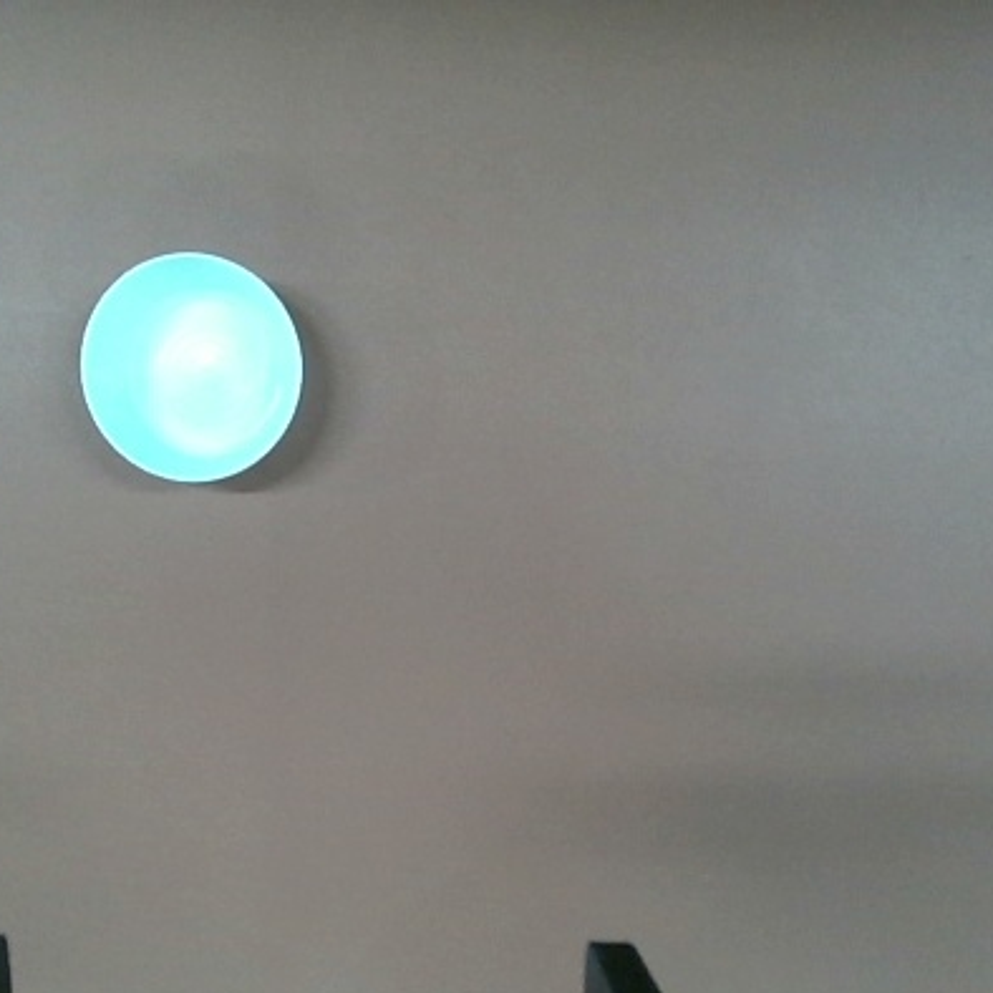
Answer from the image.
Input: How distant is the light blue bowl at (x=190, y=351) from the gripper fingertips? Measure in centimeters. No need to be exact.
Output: 45 cm
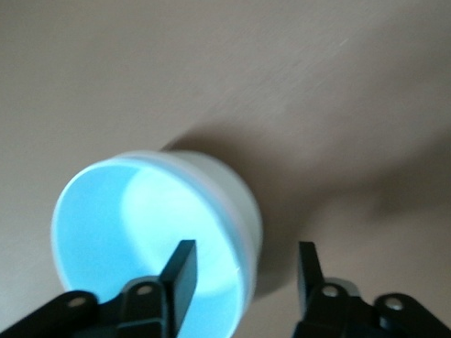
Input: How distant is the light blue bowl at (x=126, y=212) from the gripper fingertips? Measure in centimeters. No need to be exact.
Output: 11 cm
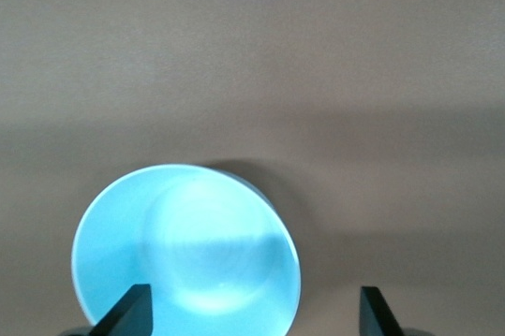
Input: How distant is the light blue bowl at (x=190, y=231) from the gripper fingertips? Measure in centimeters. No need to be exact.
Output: 7 cm
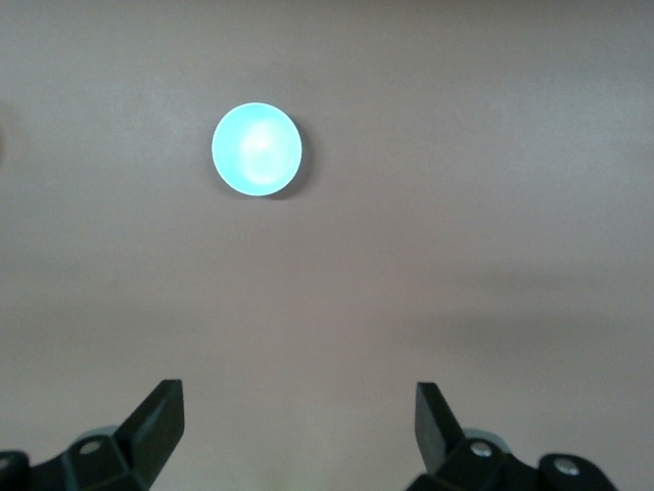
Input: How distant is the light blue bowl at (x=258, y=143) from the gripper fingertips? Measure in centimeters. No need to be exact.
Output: 45 cm
